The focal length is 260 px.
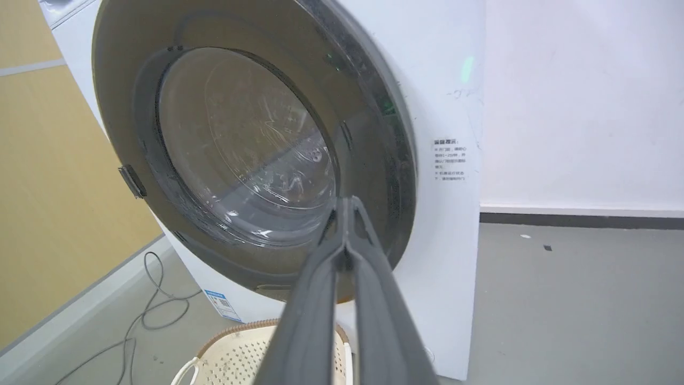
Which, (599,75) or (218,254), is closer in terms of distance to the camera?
(218,254)

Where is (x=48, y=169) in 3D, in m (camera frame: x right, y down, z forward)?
(-0.906, -0.065, 0.764)

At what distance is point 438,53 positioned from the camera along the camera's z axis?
0.222 meters

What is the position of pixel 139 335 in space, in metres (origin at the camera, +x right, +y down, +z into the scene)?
(-0.596, 0.426, 0.745)

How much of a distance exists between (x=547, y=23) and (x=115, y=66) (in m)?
0.797

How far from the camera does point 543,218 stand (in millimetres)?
763

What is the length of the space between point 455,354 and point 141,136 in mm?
617

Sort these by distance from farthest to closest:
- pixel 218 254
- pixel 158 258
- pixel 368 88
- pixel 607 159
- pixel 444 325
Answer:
pixel 158 258
pixel 607 159
pixel 218 254
pixel 444 325
pixel 368 88

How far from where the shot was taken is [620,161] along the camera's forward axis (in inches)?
24.53

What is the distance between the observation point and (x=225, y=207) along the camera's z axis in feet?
1.555

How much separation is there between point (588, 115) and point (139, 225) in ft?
4.825

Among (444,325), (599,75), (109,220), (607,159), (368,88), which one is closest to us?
(368,88)

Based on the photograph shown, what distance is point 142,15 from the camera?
0.871ft

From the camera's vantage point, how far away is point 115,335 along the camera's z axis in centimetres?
76.3

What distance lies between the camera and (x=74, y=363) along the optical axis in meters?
0.694

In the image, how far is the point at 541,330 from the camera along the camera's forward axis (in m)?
0.535

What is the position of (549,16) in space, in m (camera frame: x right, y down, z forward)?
(0.447, -0.375, 0.538)

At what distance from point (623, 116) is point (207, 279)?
3.430 feet

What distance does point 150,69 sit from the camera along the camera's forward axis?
32.5cm

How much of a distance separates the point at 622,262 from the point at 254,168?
89.0cm

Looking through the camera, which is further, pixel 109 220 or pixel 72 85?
pixel 109 220

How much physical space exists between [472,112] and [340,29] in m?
0.135
